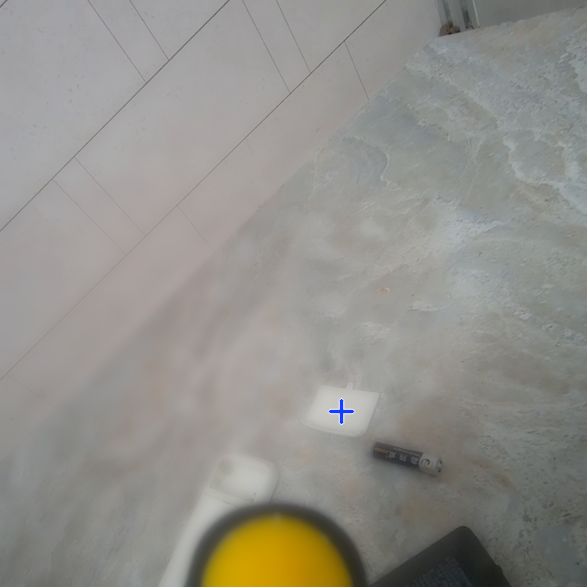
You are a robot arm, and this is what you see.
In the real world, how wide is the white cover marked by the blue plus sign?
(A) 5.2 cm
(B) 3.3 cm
(B)

